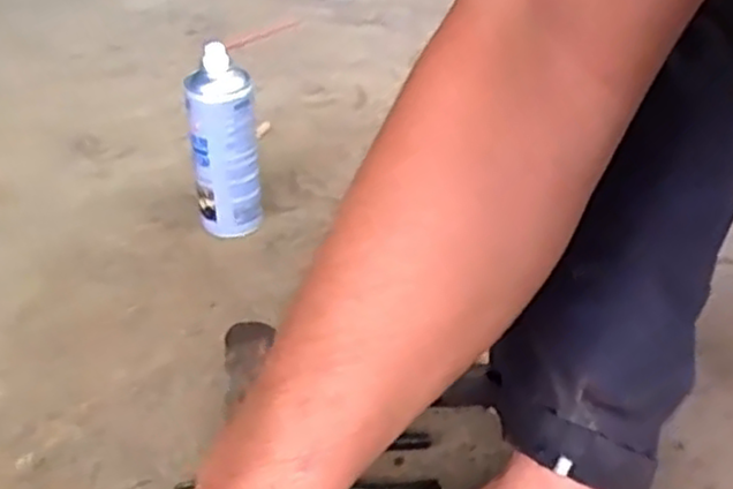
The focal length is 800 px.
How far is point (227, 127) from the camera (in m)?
0.760
